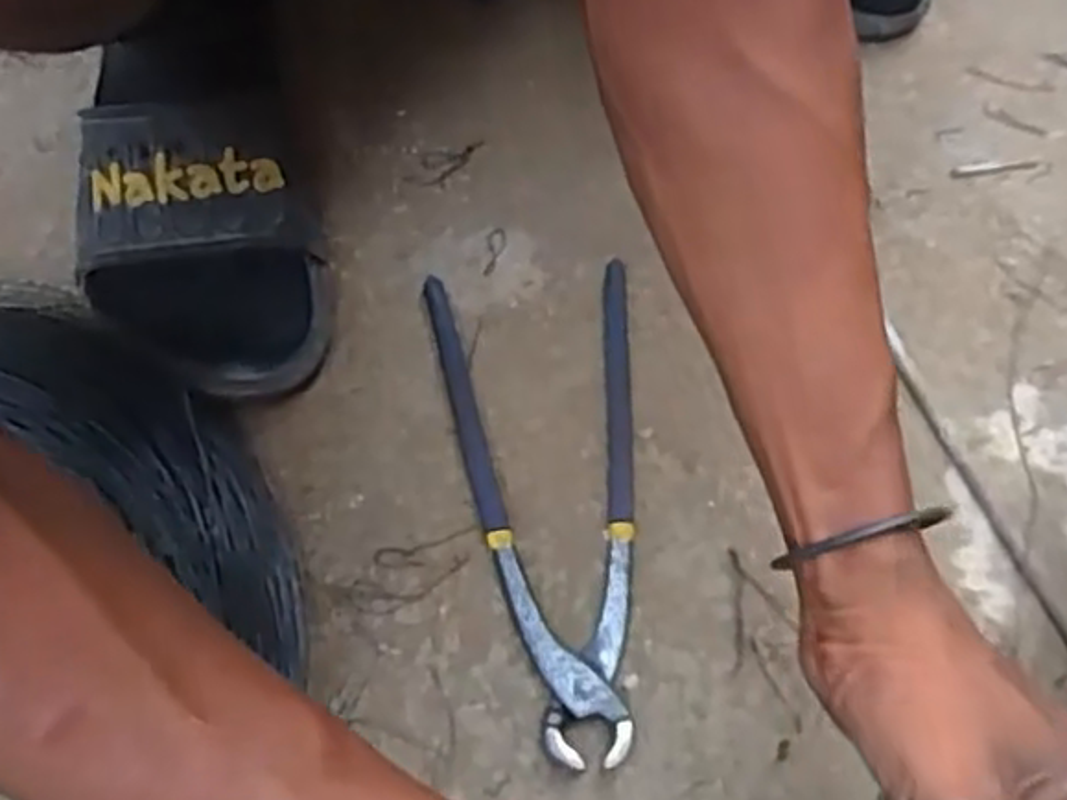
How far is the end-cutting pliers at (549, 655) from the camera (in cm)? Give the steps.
Edges: (603, 277), (628, 755)
Physical size across the line of sight ≈ 20.5 cm
Size in pixels = √((628 − 603)² + (755 − 277)²) = 479 px
Focal length ≈ 1130 px
Distance = focal length × physical size / size in pixels = 1130 × 20.5 / 479 = 48.4 cm
